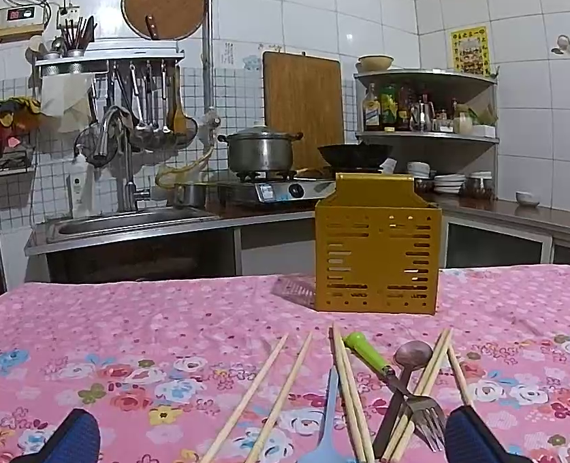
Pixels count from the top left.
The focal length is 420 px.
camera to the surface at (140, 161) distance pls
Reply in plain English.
The depth at the surface at (140, 161) is 160 cm.
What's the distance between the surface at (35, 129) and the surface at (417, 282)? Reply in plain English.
The surface at (35, 129) and the surface at (417, 282) sit about 150 cm from each other.
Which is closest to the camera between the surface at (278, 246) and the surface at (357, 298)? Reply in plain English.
The nearer to the camera, of the surface at (278, 246) and the surface at (357, 298), is the surface at (357, 298).
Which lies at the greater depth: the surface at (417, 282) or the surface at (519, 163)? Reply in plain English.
Comparing the surface at (519, 163) and the surface at (417, 282), the more distant object is the surface at (519, 163).
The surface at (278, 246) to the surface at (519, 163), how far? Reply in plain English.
The distance of the surface at (278, 246) from the surface at (519, 163) is about 135 cm.
